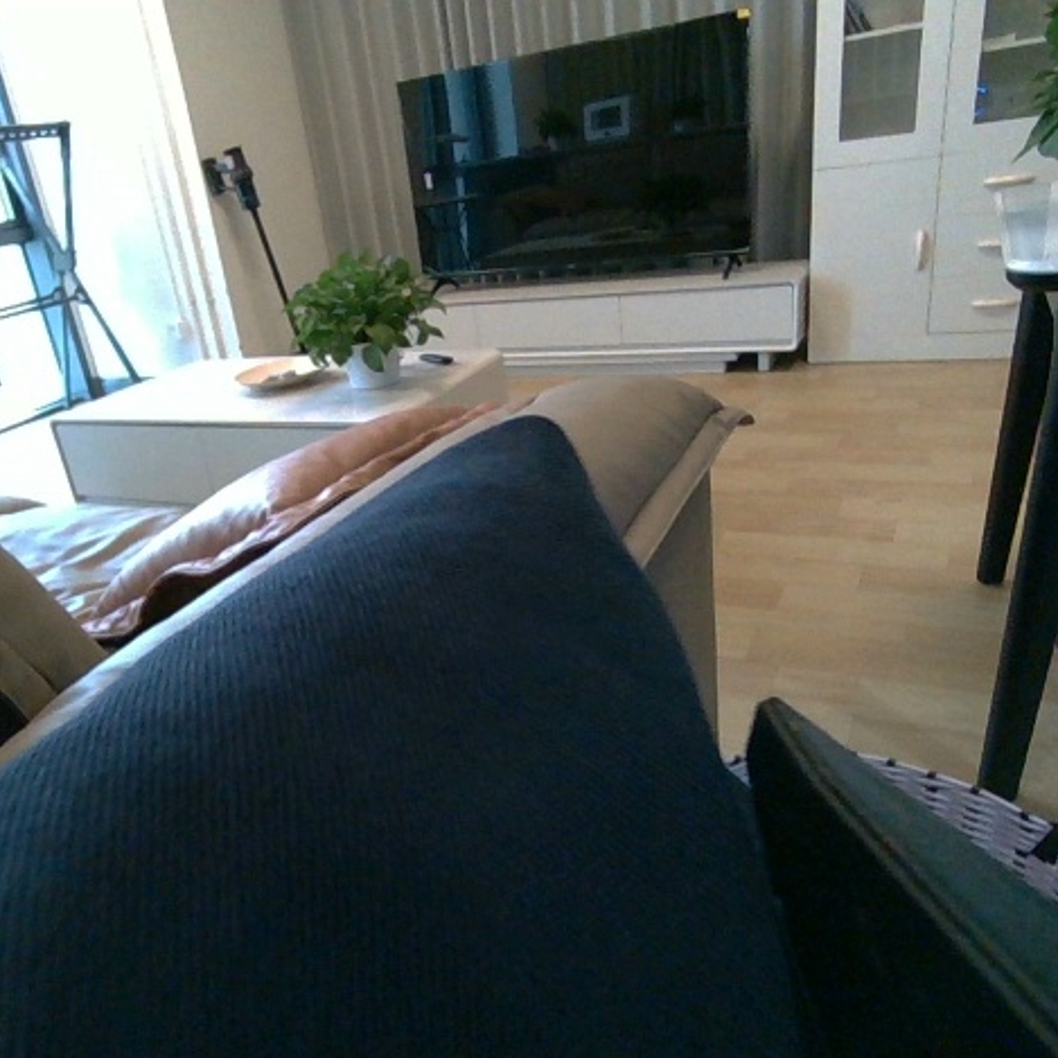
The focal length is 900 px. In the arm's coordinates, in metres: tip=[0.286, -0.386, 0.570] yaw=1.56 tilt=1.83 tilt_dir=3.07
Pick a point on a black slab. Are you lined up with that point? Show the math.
Black slab: at (894, 926)
Where the gripper would land if lowered straight down: (512, 717)
Offset right in the image: about 0.026 m
Offset up in the image: about -0.033 m
Image right, in the arm's axes = (cos(yaw), sin(yaw)) = (cos(1.56), sin(1.56)) = (0.011, 1.000)
Image up, in the arm's axes = (-sin(yaw), cos(yaw)) = (-1.000, 0.011)
Move = offset right * image right + offset up * image up = 0.026 * (0.011, 1.000) + (-0.033) * (-1.000, 0.011) = (0.033, 0.026) m
New position = tip + move = (0.286, -0.386) + (0.033, 0.026) = (0.319, -0.360) m
Distance to move = sqrt(0.033^2 + 0.026^2) = 0.042 m
Lined up (within 0.02 m)? 0.042 >= 0.02, so no
